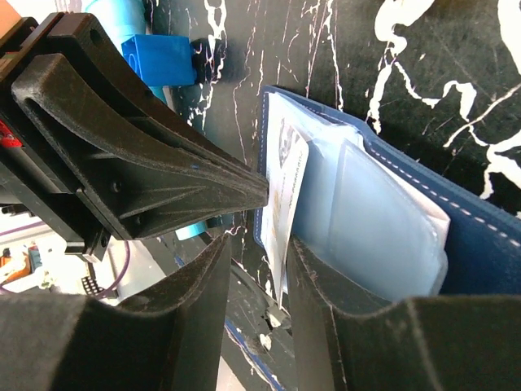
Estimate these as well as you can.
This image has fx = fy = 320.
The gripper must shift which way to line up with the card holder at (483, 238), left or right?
Right, that's it.
